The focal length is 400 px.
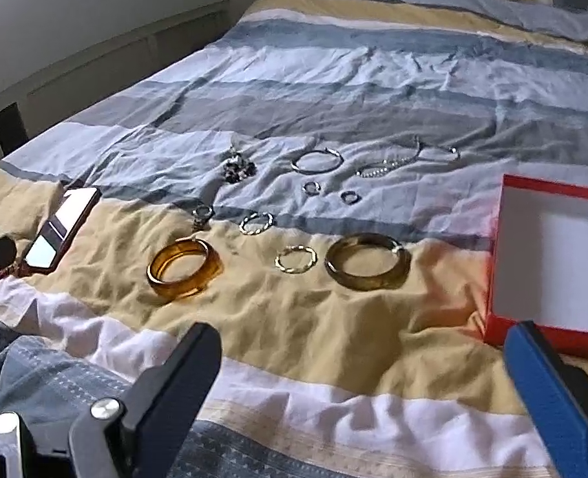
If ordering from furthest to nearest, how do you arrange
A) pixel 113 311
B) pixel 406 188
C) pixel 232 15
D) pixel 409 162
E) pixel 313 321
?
pixel 232 15, pixel 409 162, pixel 406 188, pixel 113 311, pixel 313 321

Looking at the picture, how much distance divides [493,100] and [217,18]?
1.937 m

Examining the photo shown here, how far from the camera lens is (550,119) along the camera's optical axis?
0.565m

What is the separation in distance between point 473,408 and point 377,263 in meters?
0.165

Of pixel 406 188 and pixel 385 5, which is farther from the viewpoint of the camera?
pixel 385 5

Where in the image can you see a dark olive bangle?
(367, 270)

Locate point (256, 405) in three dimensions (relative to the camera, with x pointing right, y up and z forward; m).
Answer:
(-0.029, -0.116, 0.262)

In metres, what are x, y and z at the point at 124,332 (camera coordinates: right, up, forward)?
(-0.162, -0.088, 0.344)

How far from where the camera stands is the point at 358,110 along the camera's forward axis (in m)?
0.650

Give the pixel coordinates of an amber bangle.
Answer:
(185, 267)

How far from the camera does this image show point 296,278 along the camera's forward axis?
0.369 metres

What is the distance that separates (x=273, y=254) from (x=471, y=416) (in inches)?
9.57

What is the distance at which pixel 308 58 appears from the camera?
0.973m

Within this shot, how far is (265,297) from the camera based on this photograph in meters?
0.336

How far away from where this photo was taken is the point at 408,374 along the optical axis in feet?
0.897

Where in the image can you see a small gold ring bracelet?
[295,259]

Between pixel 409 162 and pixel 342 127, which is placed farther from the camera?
pixel 342 127

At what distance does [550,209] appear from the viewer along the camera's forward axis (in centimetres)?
38.0

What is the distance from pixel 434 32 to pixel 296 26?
503 millimetres

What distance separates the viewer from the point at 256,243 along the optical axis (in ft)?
1.367
